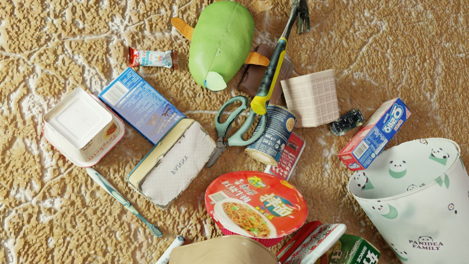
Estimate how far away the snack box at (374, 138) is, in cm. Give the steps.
Endpoints: (403, 102), (347, 167)
Physical size ≈ 20.6 cm
Size in the image = sqrt((403 - 347)^2 + (167 - 102)^2) = 86 px
Focal length ≈ 340 px
Depth = focal length * physical size / size in the image = 340 * 20.6 / 86 = 81.4 cm
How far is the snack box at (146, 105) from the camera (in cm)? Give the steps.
Endpoints: (112, 80), (169, 129)
Physical size ≈ 14.8 cm
Size in the image = sqrt((169 - 112)^2 + (129 - 80)^2) = 75 px
Depth = focal length * physical size / size in the image = 340 * 14.8 / 75 = 67.1 cm
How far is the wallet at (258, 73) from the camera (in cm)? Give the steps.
Endpoints: (272, 49), (251, 97)
Physical size ≈ 11.8 cm
Size in the image = sqrt((272 - 251)^2 + (97 - 49)^2) = 52 px
Depth = focal length * physical size / size in the image = 340 * 11.8 / 52 = 77.2 cm
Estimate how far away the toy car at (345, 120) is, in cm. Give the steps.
Endpoints: (331, 131), (362, 114)
Physical size ≈ 8.3 cm
Size in the image = sqrt((362 - 331)^2 + (131 - 114)^2) = 35 px
Depth = focal length * physical size / size in the image = 340 * 8.3 / 35 = 80.6 cm
